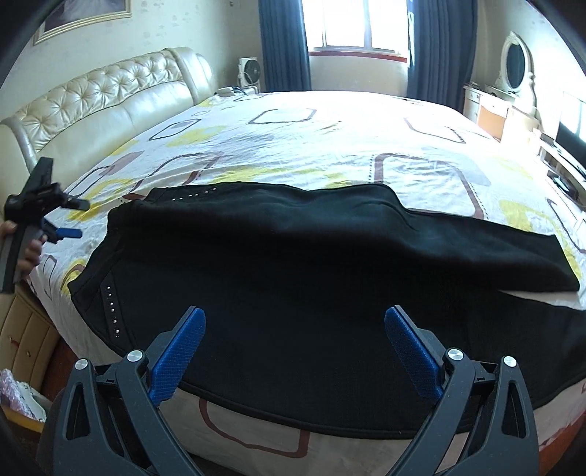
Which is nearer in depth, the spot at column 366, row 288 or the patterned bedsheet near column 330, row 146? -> The spot at column 366, row 288 is nearer the lens.
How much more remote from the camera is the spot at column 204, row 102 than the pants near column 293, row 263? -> Estimated 1031 mm.
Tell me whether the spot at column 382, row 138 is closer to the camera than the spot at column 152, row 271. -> No.
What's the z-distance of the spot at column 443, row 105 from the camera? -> Close to 2007 mm.
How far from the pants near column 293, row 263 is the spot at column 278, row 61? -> It comes to 3052 mm.
